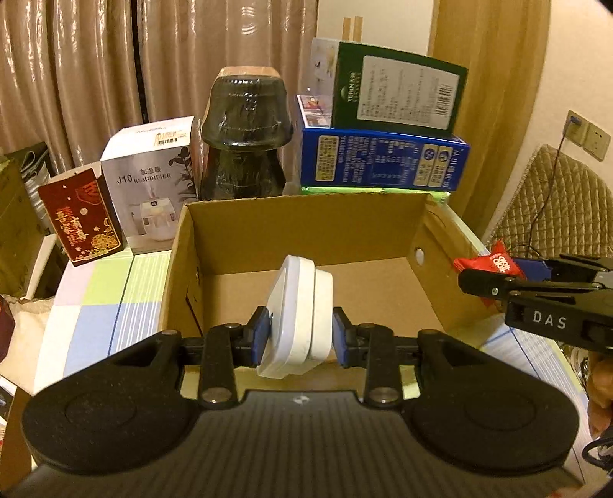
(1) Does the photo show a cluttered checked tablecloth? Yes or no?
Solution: yes
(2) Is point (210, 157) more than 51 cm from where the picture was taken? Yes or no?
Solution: no
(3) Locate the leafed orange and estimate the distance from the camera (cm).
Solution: no leafed orange in this image
